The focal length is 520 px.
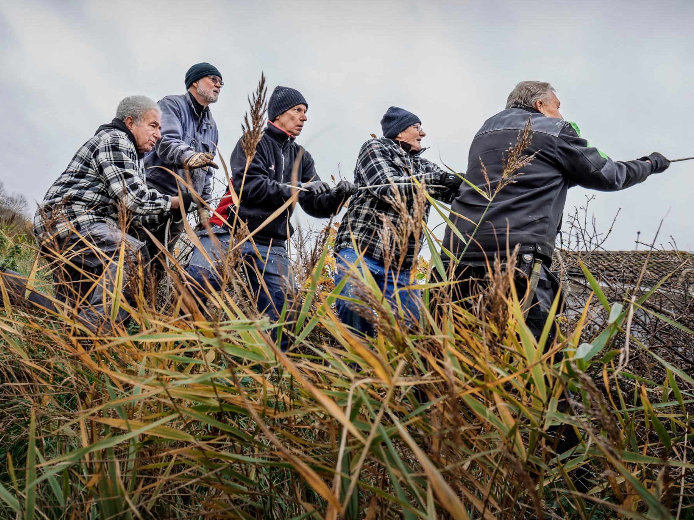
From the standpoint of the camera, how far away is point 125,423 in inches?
41.3

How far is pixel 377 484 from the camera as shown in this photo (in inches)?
45.6

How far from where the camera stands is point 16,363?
1.87m

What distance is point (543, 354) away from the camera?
1.08 metres

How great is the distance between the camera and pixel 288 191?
3.37m

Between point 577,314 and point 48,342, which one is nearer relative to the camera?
point 48,342

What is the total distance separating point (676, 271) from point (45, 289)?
224 centimetres

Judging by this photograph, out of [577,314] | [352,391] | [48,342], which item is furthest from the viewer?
[577,314]

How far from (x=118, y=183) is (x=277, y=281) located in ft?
3.65

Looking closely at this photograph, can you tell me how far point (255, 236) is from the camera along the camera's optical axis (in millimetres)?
3498

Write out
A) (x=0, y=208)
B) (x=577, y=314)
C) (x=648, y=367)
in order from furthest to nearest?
(x=0, y=208)
(x=577, y=314)
(x=648, y=367)

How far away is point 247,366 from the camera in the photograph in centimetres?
109

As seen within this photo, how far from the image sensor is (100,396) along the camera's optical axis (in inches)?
54.8

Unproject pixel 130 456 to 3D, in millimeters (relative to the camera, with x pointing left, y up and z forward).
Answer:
(468, -424, 1142)

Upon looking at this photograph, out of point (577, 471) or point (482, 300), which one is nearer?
point (482, 300)

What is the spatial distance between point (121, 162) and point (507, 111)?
7.43ft

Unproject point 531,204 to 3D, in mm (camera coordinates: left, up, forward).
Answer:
(-944, 283, 2665)

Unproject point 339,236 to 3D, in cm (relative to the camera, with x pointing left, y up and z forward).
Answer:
(5, 16, 354)

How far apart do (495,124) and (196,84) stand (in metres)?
2.49

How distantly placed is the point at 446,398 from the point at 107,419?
26.1 inches

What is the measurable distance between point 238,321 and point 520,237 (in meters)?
1.88

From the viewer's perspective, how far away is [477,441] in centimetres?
110

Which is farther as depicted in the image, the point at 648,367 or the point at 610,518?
the point at 648,367
